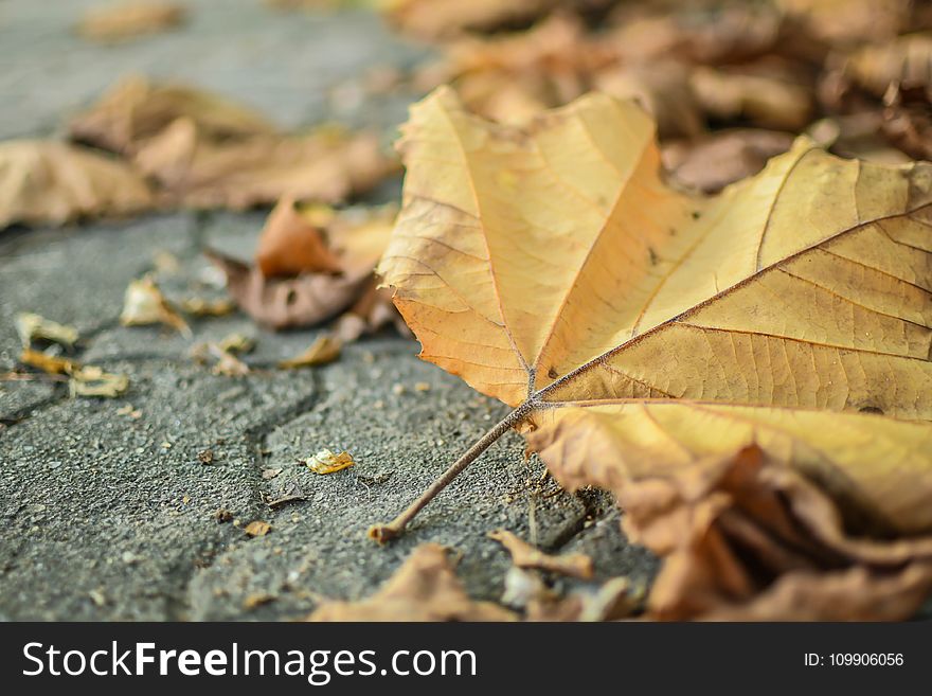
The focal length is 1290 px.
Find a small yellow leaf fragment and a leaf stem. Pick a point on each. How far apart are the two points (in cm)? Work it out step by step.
Small yellow leaf fragment: pixel (543, 558), depth: about 29.9 cm
Leaf stem: pixel (450, 475), depth: about 30.7 cm
Offset in the image plane: about 2.9 cm
Depth offset = 30.7 - 29.9 = 0.8 cm
Straight-line distance = sqrt(offset in the image plane^2 + depth offset^2) = sqrt(2.9^2 + 0.8^2) = 3.0 cm
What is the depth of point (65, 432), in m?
0.363
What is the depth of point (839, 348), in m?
0.317
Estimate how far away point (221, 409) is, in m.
0.377
